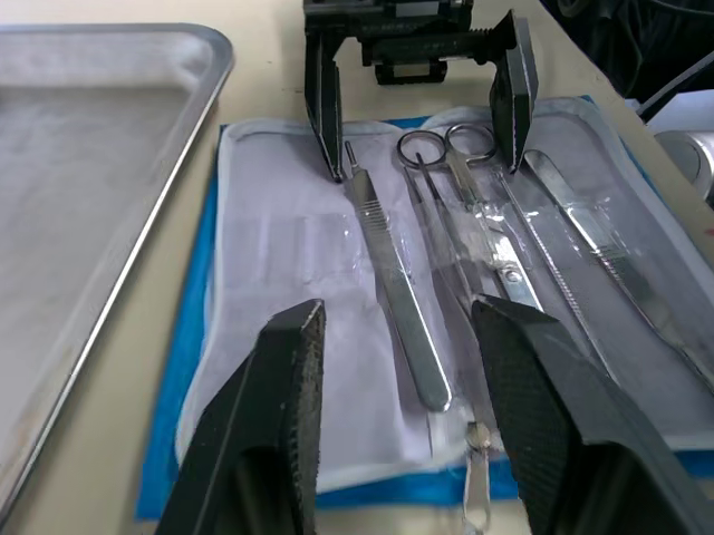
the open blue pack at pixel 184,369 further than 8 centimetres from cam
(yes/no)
Yes

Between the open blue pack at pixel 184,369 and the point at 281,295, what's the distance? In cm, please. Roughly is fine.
Somewhere around 4 centimetres.

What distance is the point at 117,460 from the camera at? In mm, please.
Approximately 114 millimetres.

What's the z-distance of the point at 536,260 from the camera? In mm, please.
It's roughly 147 millimetres from the lens.

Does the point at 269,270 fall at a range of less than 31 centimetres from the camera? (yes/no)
Yes

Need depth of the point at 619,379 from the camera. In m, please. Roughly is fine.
0.12 metres, roughly.

